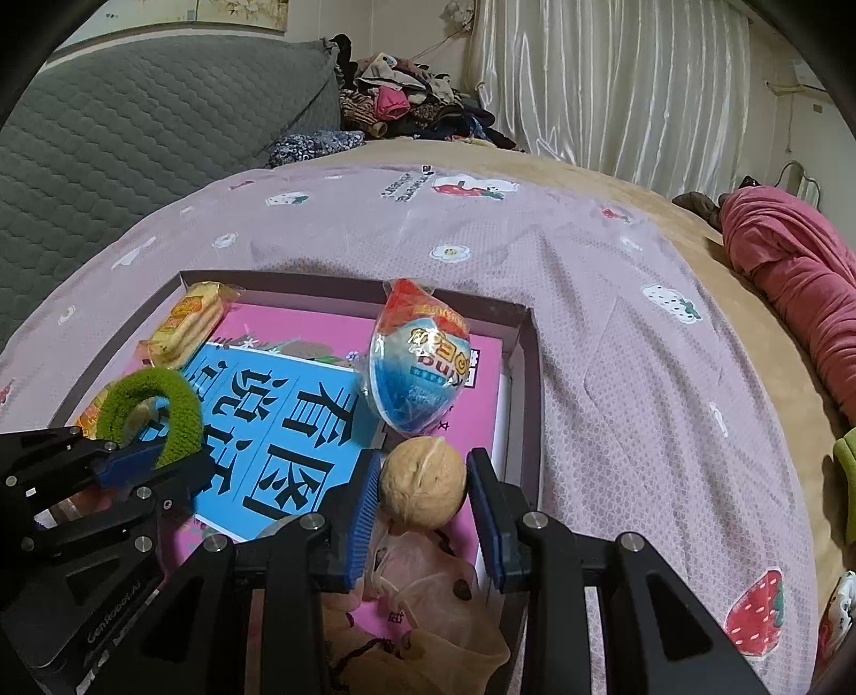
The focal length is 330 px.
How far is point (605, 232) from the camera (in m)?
0.381
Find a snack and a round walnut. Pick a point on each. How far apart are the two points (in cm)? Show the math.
Snack: pixel (417, 368), depth ~ 14.2 cm
Round walnut: pixel (423, 476), depth ~ 10.5 cm
Gap in the image plane ~ 3.6 cm
Depth gap = 14.2 - 10.5 = 3.7 cm
Distance = sqrt(gap in the image plane**2 + depth gap**2) = sqrt(3.6**2 + 3.7**2) = 5.2 cm
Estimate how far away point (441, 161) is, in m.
0.736
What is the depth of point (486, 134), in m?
1.472
